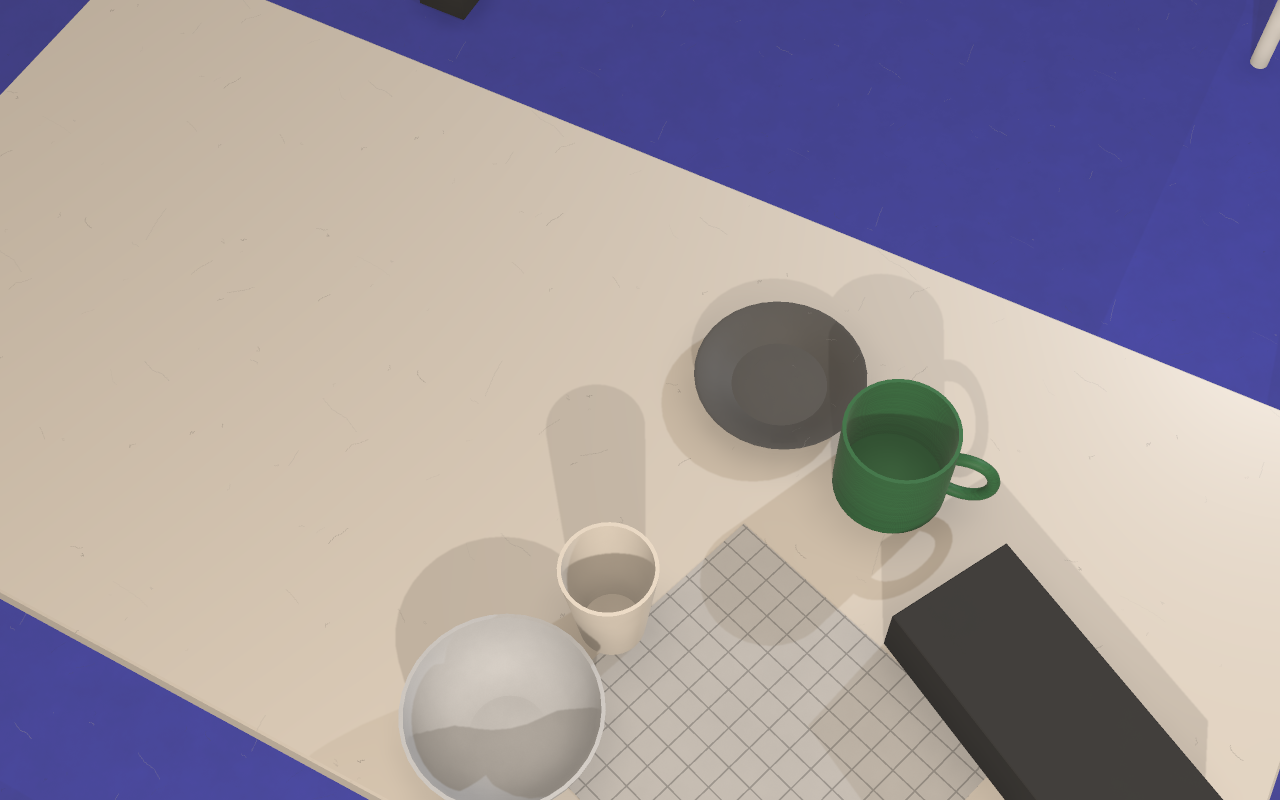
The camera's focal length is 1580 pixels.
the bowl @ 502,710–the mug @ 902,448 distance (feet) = 1.3
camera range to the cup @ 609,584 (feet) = 4.0
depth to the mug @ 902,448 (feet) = 4.2
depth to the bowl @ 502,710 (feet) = 3.9
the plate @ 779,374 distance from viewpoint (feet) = 4.3
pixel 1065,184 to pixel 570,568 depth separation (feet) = 4.2
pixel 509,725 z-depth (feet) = 3.9
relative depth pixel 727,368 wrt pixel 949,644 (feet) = 0.6
